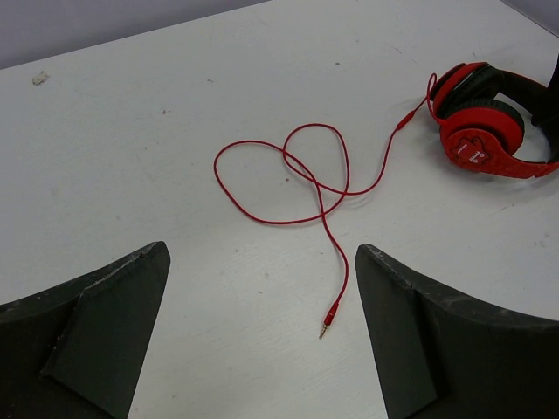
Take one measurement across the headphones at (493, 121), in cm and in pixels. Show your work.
Physical span ≈ 13.7 cm
Endpoints: (493, 67), (493, 174)
Span in pixels = 174 - 67 = 107 px
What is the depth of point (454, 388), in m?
0.070
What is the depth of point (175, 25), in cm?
60.6
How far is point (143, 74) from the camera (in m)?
0.539
